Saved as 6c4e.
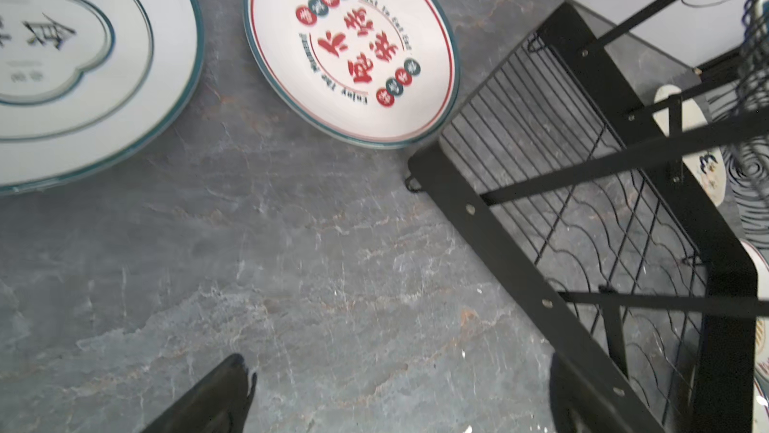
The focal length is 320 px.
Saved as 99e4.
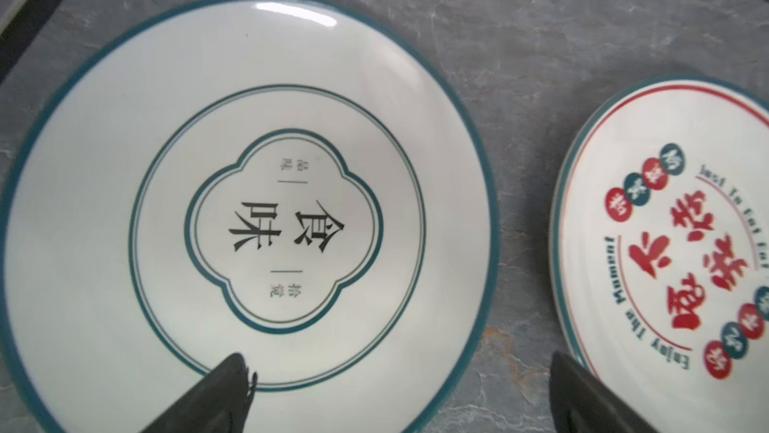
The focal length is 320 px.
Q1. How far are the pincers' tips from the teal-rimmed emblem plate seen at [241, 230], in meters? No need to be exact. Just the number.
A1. 0.10

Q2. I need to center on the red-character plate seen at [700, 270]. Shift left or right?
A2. right

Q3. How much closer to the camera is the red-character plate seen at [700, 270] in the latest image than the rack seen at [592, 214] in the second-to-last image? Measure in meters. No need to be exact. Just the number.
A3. 0.18

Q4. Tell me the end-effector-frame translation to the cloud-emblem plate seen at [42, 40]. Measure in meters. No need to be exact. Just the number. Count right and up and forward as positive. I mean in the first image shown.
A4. -0.22, 0.07, 0.16

